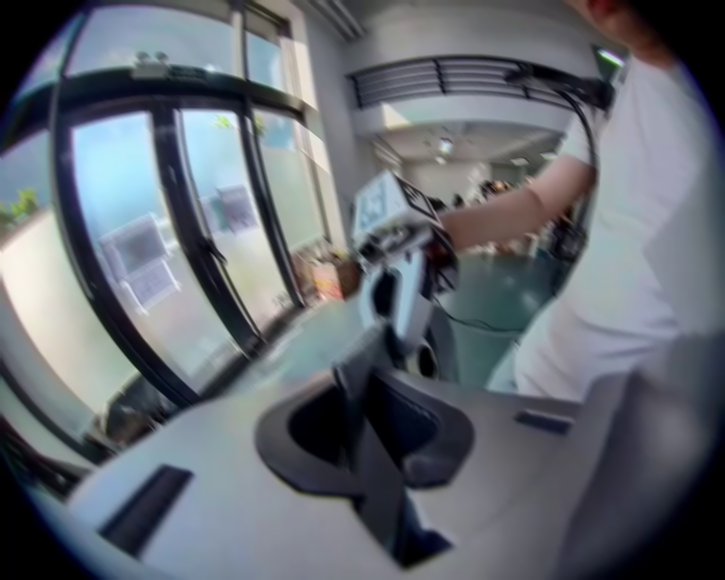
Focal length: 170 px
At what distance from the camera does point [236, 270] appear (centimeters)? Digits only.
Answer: 140
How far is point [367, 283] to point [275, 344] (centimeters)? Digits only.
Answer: 188
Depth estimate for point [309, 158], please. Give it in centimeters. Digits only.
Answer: 203
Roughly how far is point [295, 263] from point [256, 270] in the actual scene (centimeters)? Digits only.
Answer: 59
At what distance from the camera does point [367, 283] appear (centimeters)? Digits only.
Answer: 19
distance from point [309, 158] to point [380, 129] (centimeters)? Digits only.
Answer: 158
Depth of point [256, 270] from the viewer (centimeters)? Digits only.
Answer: 162
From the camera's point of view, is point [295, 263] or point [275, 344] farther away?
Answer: point [295, 263]
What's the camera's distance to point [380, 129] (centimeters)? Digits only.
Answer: 248
